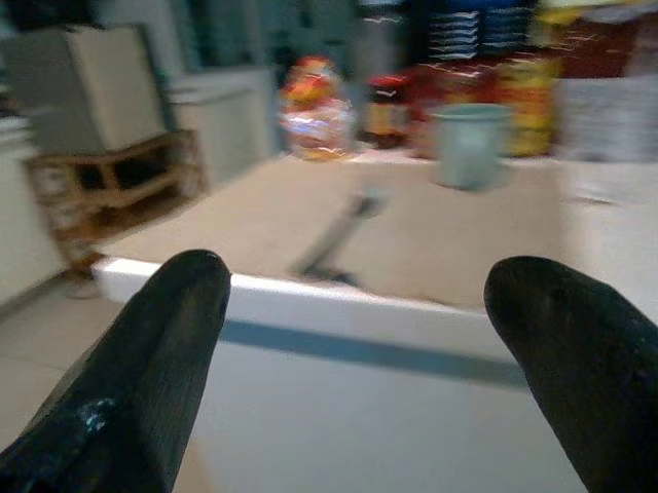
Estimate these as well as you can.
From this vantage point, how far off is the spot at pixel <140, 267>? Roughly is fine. 34cm
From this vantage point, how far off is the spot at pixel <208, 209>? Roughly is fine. 48cm
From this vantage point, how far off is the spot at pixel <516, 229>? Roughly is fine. 36cm
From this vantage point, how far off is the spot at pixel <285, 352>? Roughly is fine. 34cm
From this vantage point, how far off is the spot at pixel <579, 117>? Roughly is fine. 50cm
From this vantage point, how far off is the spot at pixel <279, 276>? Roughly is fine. 31cm
